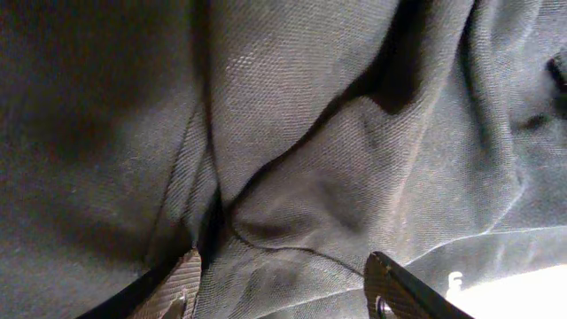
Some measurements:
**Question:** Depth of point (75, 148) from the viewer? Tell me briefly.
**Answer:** Estimated at 3.2 in.

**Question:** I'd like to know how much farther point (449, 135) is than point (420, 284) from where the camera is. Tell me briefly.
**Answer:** Roughly 1.6 in farther from the camera.

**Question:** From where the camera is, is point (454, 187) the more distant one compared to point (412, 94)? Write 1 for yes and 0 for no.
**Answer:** 1

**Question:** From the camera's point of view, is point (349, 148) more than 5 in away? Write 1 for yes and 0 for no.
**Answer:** 0

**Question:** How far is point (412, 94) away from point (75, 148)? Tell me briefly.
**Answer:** Approximately 3.9 in.

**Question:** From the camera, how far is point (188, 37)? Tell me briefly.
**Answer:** About 2.9 in from the camera.

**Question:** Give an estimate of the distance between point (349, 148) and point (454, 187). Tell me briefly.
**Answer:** Best guess: 2.3 in.

